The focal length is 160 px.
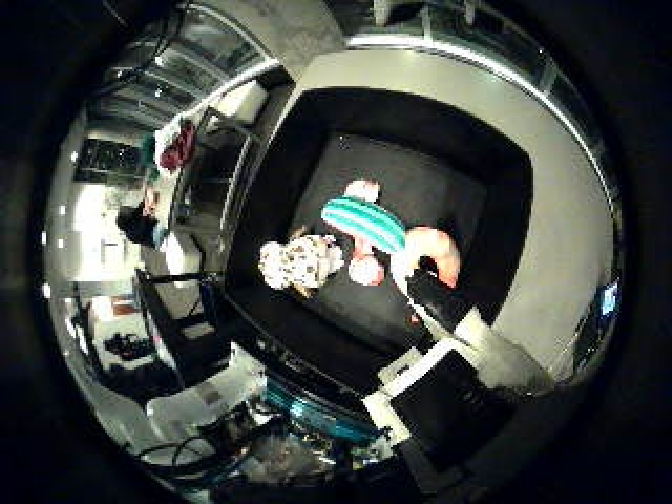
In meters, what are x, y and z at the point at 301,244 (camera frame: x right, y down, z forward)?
(-0.055, -0.007, 0.266)

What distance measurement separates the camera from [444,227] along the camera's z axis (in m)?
0.249

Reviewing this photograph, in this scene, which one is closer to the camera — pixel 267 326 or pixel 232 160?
pixel 267 326

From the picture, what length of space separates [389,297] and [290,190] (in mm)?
289

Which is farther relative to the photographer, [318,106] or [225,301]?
[225,301]

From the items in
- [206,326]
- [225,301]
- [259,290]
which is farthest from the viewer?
[206,326]

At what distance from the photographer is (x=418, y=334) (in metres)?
0.257

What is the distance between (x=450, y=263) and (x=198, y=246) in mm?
2456

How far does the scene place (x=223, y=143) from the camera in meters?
1.595

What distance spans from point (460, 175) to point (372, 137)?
0.647ft

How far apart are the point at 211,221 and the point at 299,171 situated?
1.859 metres

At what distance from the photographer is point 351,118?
0.816ft

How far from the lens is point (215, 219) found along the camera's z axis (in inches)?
59.95

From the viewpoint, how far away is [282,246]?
0.292 m

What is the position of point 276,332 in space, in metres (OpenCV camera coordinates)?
(-0.091, 0.134, 0.224)

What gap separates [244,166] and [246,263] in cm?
158.8

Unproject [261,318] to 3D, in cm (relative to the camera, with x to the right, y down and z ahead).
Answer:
(-12.2, 11.8, 24.0)

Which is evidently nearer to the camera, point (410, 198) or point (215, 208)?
point (410, 198)

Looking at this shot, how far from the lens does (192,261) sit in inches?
57.13

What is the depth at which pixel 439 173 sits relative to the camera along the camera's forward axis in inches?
9.87

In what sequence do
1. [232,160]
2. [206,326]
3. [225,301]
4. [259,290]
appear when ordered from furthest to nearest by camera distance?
1. [206,326]
2. [232,160]
3. [225,301]
4. [259,290]

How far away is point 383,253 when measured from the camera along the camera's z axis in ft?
0.942

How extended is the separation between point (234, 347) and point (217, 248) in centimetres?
154.9
